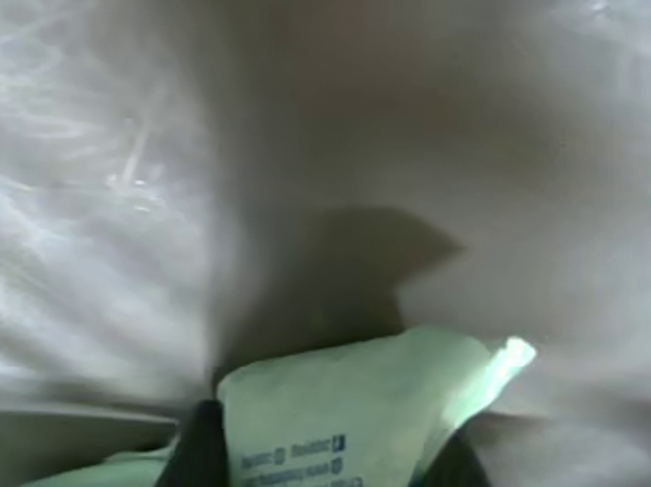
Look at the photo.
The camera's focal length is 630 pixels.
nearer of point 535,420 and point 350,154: point 350,154
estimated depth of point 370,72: 6.0 centimeters
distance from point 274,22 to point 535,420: 7.9 centimeters
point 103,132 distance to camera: 6.4 centimeters
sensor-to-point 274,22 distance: 5.7 centimeters
